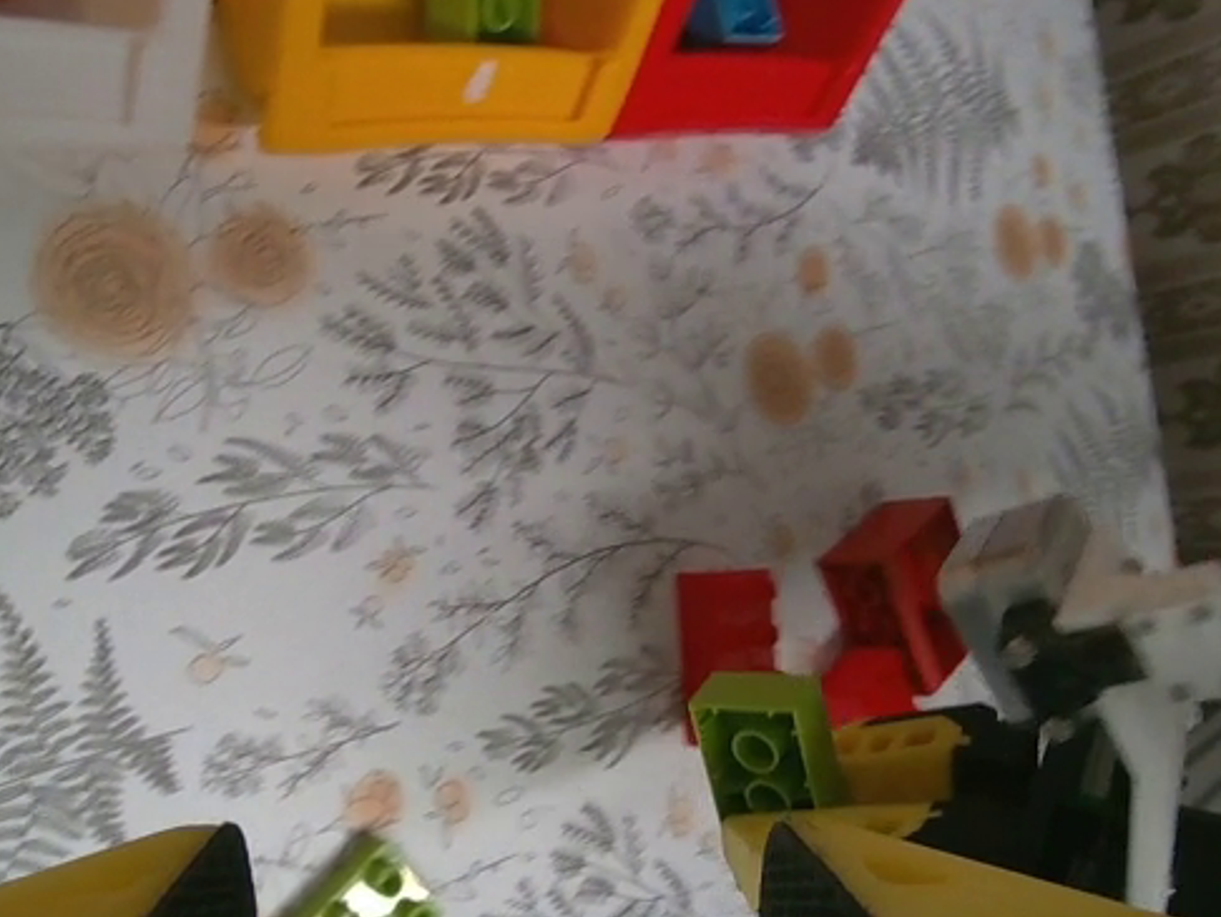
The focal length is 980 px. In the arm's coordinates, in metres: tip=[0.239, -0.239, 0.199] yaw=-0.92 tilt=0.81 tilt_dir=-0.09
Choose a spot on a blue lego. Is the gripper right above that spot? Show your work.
Blue lego: pixel (734, 13)
Spot straight below the gripper: (76, 722)
Offset right in the image ≈ 0.219 m
Offset up in the image ≈ 0.249 m
Image right, in the arm's axes = (cos(yaw), sin(yaw)) = (cos(-0.92), sin(-0.92)) = (0.606, -0.796)
Image up, in the arm's axes = (-sin(yaw), cos(yaw)) = (0.796, 0.606)
Move = offset right × image right + offset up × image up = 0.219 × (0.606, -0.796) + 0.249 × (0.796, 0.606) = (0.331, -0.023) m
New position = tip + move = (0.239, -0.239) + (0.331, -0.023) = (0.570, -0.262) m
Length of the move = √(0.331² + (-0.023)²) = 0.332 m
Lined up (within 0.02 m)? 0.332 ≥ 0.02, so no
